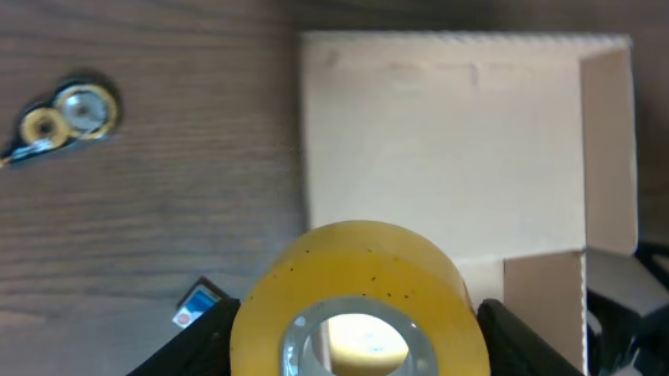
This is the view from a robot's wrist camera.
Input: How far do you reckon point column 463, row 230 is from point column 31, row 63? Measure in centimetres. Reply in plain English.
Output: distance from point column 463, row 230 to point column 31, row 63 is roughly 33.0 cm
Input: Which has the larger depth value, point column 463, row 230 or point column 93, row 346? Reply in plain English.
Output: Seen from the camera, of point column 463, row 230 and point column 93, row 346 the further one is point column 93, row 346.
Input: Find the distance between point column 228, row 77 and the camera. Measure in centimetres. Reply in plain English.
Output: Point column 228, row 77 has a depth from the camera of 32.4 cm.
